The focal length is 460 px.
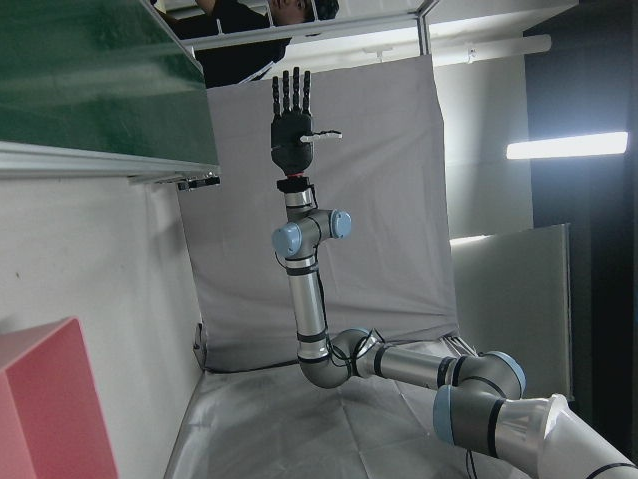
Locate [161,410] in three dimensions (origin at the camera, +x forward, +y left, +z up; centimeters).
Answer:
(111.8, 38.1, -41.4)

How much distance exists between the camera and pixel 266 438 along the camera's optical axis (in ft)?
4.058

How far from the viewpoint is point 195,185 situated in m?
1.293

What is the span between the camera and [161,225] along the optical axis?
135.7cm

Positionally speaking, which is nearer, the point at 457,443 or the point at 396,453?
the point at 457,443

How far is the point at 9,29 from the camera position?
0.343 m

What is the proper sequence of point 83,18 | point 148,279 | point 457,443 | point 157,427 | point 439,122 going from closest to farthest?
point 83,18 → point 457,443 → point 157,427 → point 148,279 → point 439,122

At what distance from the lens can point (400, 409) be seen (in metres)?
1.292

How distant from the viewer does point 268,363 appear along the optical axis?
1.651 meters

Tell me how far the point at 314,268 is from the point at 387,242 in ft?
1.875

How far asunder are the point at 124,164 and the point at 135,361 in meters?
0.602

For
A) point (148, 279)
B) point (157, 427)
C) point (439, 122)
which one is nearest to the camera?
point (157, 427)

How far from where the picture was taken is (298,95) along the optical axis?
1.217m

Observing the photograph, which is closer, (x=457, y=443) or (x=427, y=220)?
(x=457, y=443)

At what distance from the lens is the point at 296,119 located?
1202 mm

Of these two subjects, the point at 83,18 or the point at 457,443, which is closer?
the point at 83,18

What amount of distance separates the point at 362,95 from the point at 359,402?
3.283 ft

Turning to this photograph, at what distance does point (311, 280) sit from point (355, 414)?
42.9 centimetres

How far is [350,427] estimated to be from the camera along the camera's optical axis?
4.069 feet

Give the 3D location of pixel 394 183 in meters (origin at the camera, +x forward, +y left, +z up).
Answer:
(1.639, -0.268, 0.199)

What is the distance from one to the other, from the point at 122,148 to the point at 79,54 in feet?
0.387

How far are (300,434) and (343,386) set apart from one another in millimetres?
252

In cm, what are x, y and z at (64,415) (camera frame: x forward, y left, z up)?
(58.8, 32.5, -22.5)
